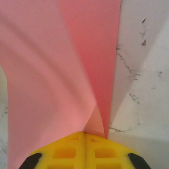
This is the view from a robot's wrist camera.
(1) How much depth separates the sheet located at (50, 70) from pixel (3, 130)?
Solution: Just about 2.7 cm.
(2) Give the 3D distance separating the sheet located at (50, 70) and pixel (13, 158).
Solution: Approximately 8.9 cm.
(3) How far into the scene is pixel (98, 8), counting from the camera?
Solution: Somewhere near 6.7 cm.
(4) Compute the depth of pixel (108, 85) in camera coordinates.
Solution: About 7.4 cm.
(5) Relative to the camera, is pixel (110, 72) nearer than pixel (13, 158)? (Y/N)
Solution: Y
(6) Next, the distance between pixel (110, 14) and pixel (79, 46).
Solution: About 2.3 cm, straight-line.
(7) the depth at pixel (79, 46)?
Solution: The camera is 7.8 cm from pixel (79, 46).
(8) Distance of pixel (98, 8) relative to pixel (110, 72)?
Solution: Somewhere around 3.2 cm.
